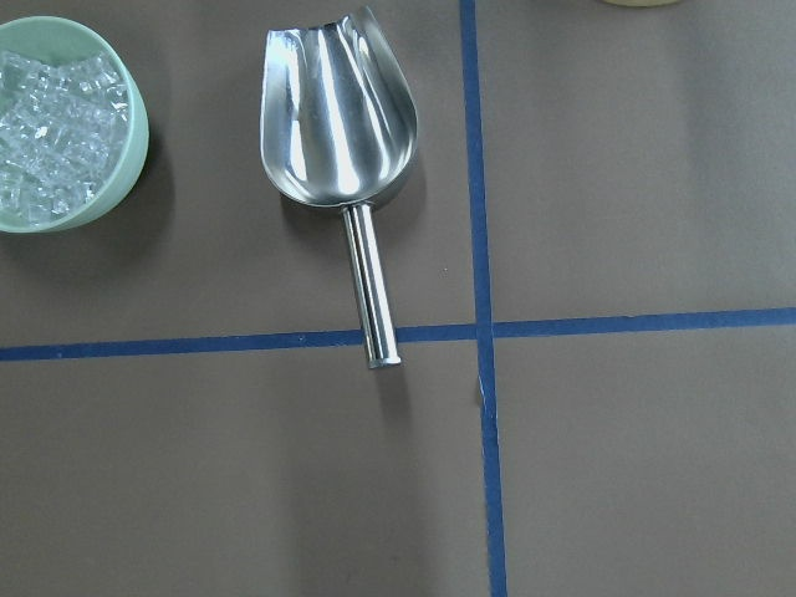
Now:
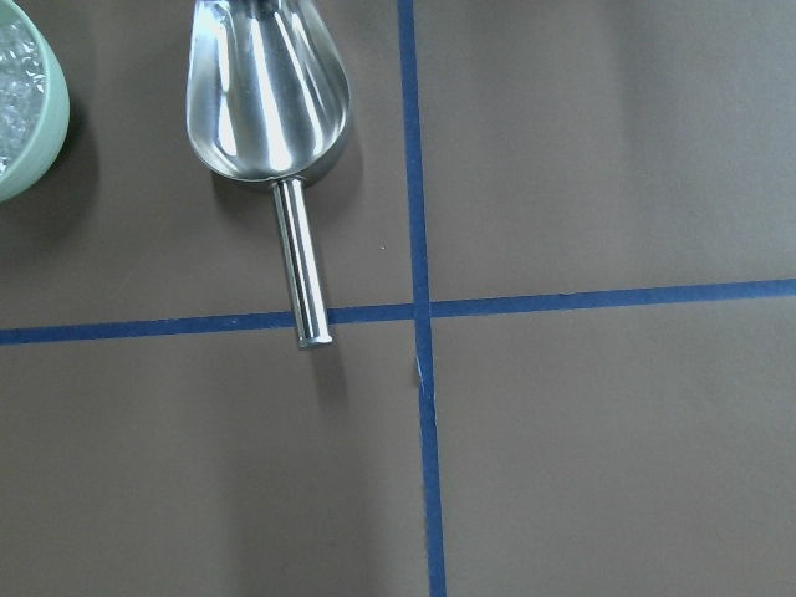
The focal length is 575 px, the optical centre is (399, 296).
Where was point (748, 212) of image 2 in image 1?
out of view
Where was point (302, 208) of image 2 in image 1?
[372, 233]
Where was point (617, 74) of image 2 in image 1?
[682, 96]
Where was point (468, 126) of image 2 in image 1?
[531, 149]
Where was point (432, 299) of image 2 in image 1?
[494, 319]
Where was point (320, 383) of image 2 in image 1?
[384, 400]
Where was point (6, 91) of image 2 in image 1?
[91, 119]
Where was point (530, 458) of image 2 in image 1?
[592, 479]
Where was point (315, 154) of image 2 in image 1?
[381, 179]
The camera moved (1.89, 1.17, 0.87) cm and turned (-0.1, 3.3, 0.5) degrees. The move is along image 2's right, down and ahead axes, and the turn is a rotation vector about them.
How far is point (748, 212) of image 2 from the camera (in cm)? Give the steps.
Match in image 1: out of view, so can't triangulate
Depth ≈ 35.1 cm
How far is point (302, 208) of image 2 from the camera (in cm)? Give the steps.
Match in image 1: (372, 233)
Lens distortion: small
Without the rotation = (372, 233) rotated by (0.1, -3.3, -0.5) degrees = (338, 232)
Parallax in x = 338 − 302 = 36 px
Pixels from centre = 338 − 399 = -61 px
Depth = (focal length × move right − pixels from centre × move ahead) ÷ parallax = (575 × 1.89 − (-61) × 0.87) ÷ 36 = (1086.75 − (-53.07)) ÷ 36 = 1139.82 ÷ 36 = 31.7 cm
